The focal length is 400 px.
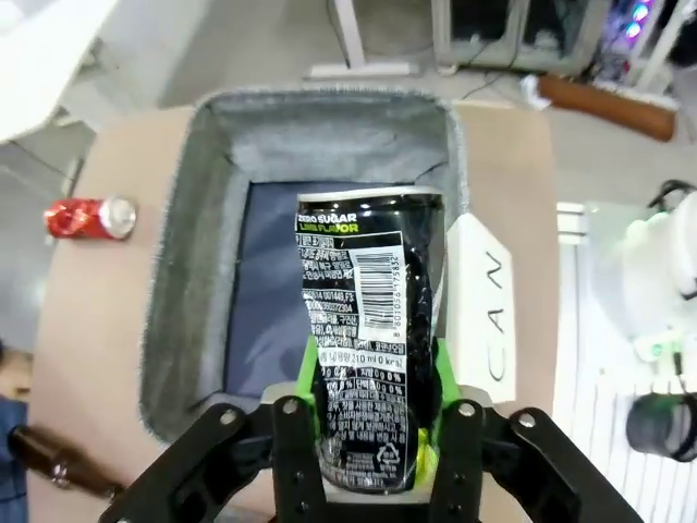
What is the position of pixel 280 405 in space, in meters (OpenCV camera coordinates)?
(-0.021, 0.042, 0.114)

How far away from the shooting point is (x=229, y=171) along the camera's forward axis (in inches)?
14.46

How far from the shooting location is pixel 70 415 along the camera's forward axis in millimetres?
353

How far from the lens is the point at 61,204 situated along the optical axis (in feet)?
1.28

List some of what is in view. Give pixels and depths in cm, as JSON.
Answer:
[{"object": "CAN basket", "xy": [186, 274], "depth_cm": 32.2}, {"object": "black can", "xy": [370, 295], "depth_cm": 11.9}, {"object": "red can", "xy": [90, 216], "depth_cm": 37.6}]

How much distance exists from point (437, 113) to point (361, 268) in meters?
0.23

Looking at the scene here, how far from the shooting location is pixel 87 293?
15.46 inches

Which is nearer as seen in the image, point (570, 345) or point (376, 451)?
point (376, 451)

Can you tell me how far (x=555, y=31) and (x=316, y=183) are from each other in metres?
1.34

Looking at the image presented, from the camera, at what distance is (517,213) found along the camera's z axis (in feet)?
1.14

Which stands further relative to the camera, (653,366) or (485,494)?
(653,366)

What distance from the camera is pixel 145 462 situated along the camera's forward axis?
327 mm

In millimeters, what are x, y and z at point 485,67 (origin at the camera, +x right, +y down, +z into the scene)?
(519, -759, 1305)

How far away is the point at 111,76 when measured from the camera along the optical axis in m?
1.25

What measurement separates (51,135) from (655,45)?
274.9 cm

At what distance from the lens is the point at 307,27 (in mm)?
1560

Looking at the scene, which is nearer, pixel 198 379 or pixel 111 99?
pixel 198 379

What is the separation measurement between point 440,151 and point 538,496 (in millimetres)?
292
